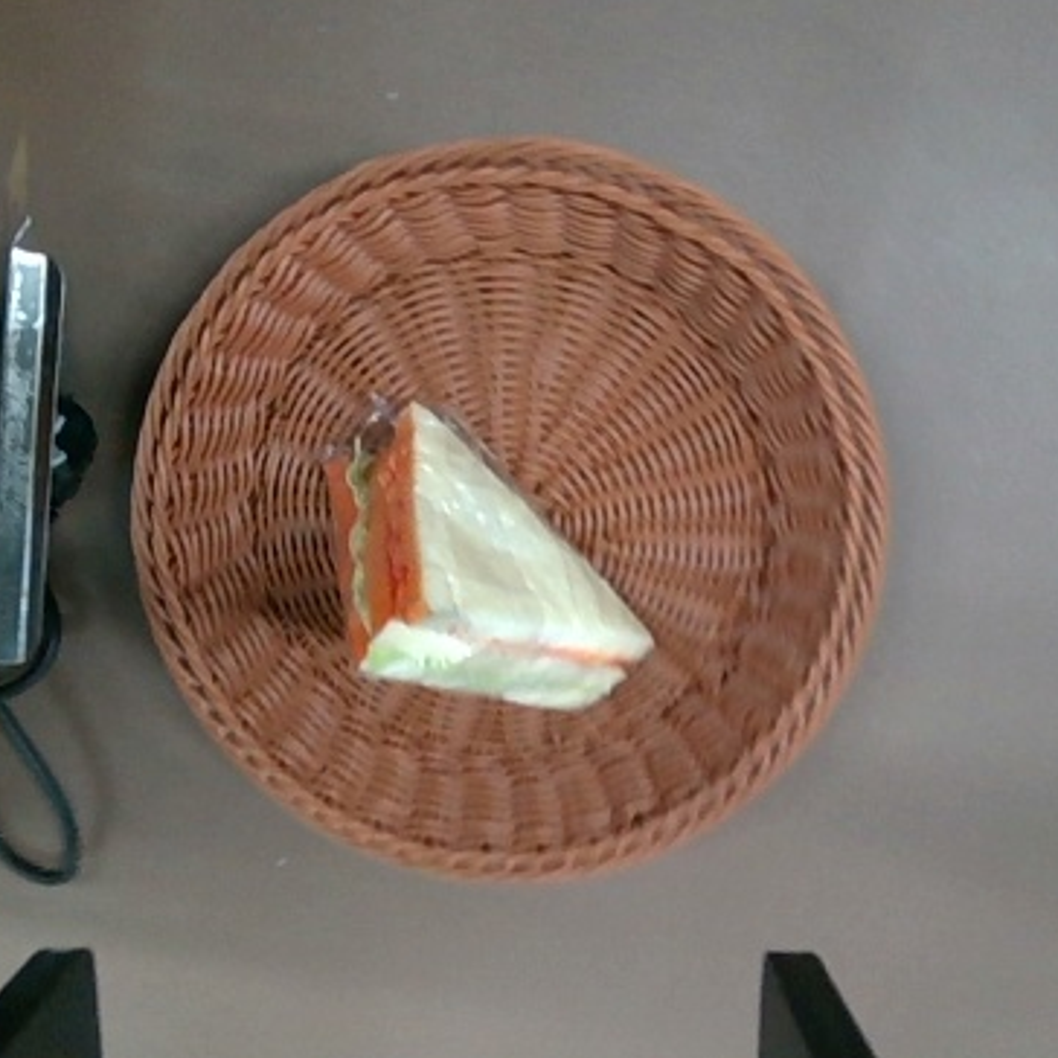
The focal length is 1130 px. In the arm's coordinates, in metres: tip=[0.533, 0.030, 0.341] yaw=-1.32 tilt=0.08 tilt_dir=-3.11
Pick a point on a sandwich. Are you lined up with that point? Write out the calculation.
Sandwich: at (472, 576)
Where the gripper would land: (495, 591)
Offset right in the picture ≈ -0.008 m
Offset up in the picture ≈ 0.005 m
Picture right, in the arm's axes = (cos(yaw), sin(yaw)) = (cos(-1.32), sin(-1.32)) = (0.248, -0.969)
Picture up, in the arm's axes = (-sin(yaw), cos(yaw)) = (0.969, 0.248)
Move = offset right * picture right + offset up * picture up = -0.008 * (0.248, -0.969) + 0.005 * (0.969, 0.248) = (0.003, 0.009) m
New position = tip + move = (0.533, 0.030) + (0.003, 0.009) = (0.536, 0.039) m
Distance to move = sqrt(0.003^2 + 0.009^2) = 0.009 m
Lined up (within 0.02 m)? 0.009 < 0.02, so yes
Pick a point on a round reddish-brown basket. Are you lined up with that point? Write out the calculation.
Round reddish-brown basket: at (515, 824)
Where the gripper would land: (495, 591)
Offset right in the picture ≈ 0.004 m
Offset up in the picture ≈ -0.120 m
Picture right, in the arm's axes = (cos(yaw), sin(yaw)) = (cos(-1.32), sin(-1.32)) = (0.248, -0.969)
Picture up, in the arm's axes = (-sin(yaw), cos(yaw)) = (0.969, 0.248)
Move = offset right * picture right + offset up * picture up = 0.004 * (0.248, -0.969) + (-0.120) * (0.969, 0.248) = (-0.115, -0.034) m
New position = tip + move = (0.533, 0.030) + (-0.115, -0.034) = (0.418, -0.004) m
Distance to move = sqrt((-0.115)^2 + (-0.034)^2) = 0.120 m
Lined up (within 0.02 m)? 0.120 >= 0.02, so no
